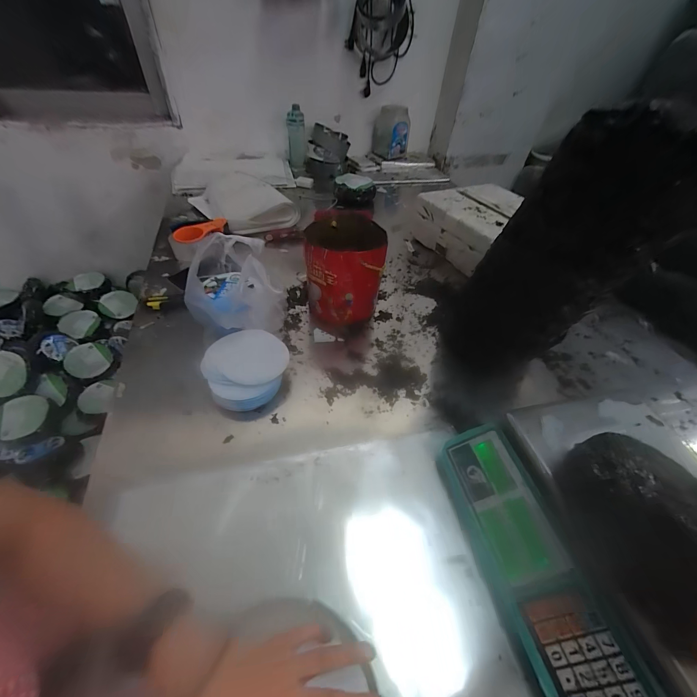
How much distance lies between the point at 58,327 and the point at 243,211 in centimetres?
92.2

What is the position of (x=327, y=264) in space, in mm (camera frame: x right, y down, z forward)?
(-40, -159, 602)

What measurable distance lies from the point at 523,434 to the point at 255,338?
47.9 centimetres

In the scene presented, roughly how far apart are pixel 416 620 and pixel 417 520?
0.109 metres

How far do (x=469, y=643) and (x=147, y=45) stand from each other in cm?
170.9

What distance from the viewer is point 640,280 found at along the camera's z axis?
116.5 cm

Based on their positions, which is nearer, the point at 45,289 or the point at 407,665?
the point at 407,665

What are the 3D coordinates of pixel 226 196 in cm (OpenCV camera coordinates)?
(-46.4, -57.9, 120.6)

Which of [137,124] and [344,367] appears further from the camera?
[137,124]

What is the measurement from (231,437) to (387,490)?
0.852 ft

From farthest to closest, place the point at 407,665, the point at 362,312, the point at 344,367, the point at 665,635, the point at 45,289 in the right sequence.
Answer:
the point at 45,289
the point at 362,312
the point at 344,367
the point at 407,665
the point at 665,635

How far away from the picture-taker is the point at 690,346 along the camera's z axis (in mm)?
1120

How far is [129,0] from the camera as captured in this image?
3.279ft

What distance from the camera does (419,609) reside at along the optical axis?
1.290 feet

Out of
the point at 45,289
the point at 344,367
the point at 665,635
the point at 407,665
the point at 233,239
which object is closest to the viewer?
the point at 665,635

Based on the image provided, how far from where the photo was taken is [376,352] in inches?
26.30

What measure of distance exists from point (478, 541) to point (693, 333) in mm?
1296

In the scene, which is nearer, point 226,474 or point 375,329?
point 226,474

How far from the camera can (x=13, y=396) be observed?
101.5 centimetres

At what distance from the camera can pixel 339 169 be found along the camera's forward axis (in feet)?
4.268

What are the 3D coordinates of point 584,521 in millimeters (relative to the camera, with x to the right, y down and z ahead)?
(272, 200, 364)

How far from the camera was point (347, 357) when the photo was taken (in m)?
0.652

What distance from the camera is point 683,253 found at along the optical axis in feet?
3.496
